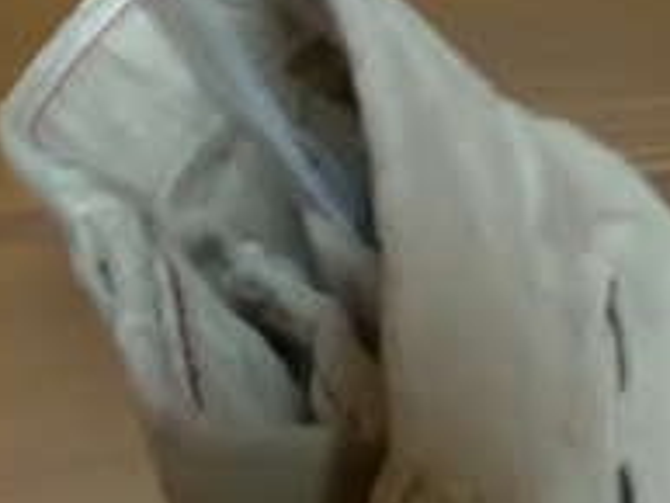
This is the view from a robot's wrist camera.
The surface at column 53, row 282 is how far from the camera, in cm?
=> ~32.8 cm
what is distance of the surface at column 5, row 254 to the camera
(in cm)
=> ~33.1 cm
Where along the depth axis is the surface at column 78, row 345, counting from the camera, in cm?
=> ~32.1 cm
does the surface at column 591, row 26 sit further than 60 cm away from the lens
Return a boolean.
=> false
